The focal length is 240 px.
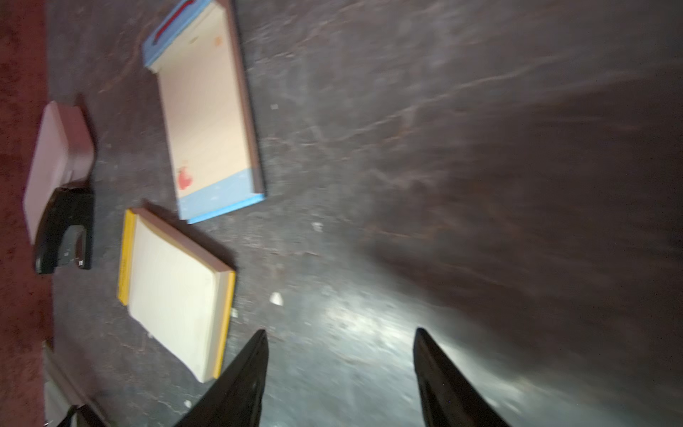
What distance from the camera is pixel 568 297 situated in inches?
3.58

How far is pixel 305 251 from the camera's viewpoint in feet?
0.493

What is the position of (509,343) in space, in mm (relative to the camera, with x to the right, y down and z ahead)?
(73, 53, 100)

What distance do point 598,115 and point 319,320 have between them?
15.4 centimetres

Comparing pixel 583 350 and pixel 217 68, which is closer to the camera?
pixel 583 350

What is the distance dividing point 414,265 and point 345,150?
67 millimetres

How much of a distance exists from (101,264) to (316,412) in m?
0.334

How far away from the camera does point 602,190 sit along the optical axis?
0.085m

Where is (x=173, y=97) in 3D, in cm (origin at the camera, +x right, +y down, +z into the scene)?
(-13.5, -8.6, 19.8)

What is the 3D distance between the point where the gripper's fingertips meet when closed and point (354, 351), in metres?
0.049

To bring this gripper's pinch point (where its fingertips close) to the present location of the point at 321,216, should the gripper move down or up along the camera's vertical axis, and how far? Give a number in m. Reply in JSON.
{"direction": "up", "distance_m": 0.046}

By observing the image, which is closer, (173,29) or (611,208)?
(611,208)

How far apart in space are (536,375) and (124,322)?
383mm

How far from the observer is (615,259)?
0.277 feet

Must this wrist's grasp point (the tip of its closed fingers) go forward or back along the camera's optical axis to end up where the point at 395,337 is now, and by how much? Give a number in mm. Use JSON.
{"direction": "forward", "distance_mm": 29}

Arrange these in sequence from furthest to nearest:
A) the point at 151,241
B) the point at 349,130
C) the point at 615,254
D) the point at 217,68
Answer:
the point at 151,241 > the point at 217,68 > the point at 349,130 > the point at 615,254

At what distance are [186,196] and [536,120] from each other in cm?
22.7

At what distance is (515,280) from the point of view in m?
0.099

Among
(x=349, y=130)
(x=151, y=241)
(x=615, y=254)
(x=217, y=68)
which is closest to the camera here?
(x=615, y=254)

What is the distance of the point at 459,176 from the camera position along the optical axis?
0.351 ft

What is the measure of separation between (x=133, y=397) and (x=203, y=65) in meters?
0.348

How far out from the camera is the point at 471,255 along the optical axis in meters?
0.106

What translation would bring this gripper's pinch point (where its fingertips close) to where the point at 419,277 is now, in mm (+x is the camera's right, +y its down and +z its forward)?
(40, -20, 22)

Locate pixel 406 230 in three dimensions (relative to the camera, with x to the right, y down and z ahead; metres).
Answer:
(0.035, 0.010, 0.119)

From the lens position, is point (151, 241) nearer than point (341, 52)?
No

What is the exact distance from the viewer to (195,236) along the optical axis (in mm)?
208

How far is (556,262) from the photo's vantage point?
9.2 cm
